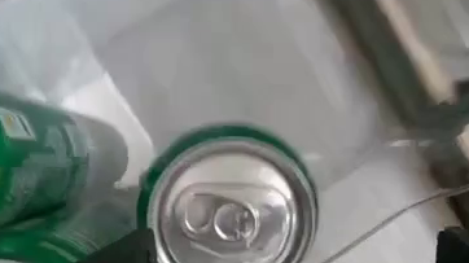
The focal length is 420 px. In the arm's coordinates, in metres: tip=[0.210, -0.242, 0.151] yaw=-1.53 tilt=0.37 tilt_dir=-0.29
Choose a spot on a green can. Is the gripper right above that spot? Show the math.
Green can: at (228, 217)
Where the gripper would land: (280, 227)
Gap right in the picture ~ -0.017 m
Gap up in the picture ~ 0.004 m
Picture right, in the arm's axes = (cos(yaw), sin(yaw)) = (cos(-1.53), sin(-1.53)) = (0.041, -0.999)
Picture up, in the arm's axes = (-sin(yaw), cos(yaw)) = (0.999, 0.041)
Move = gap right * picture right + gap up * picture up = -0.017 * (0.041, -0.999) + 0.004 * (0.999, 0.041) = (0.003, 0.017) m
Goal = tip + move = (0.210, -0.242) + (0.003, 0.017) = (0.213, -0.225) m
Length of the move = sqrt(0.003**2 + 0.017**2) = 0.017 m
Lined up (within 0.02 m)? 0.017 < 0.02, so yes
